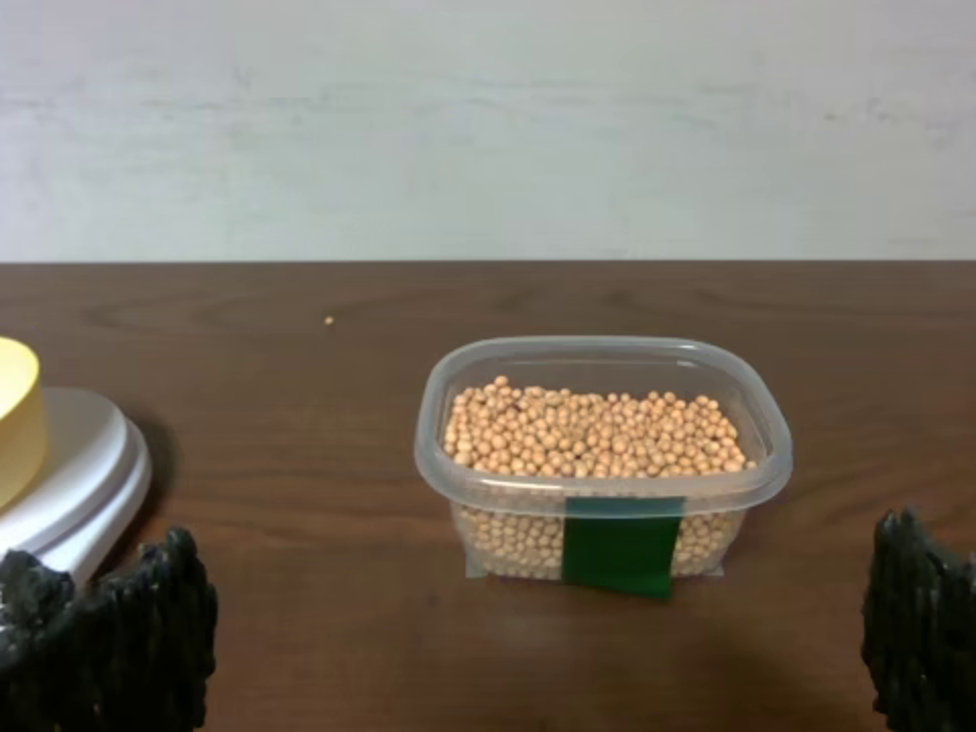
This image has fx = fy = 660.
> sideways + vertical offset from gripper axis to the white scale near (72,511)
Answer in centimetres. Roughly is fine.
Shift 20cm left and 11cm down.
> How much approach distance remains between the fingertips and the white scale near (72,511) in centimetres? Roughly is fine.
It's 16cm.
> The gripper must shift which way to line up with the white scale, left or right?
I'm going with left.
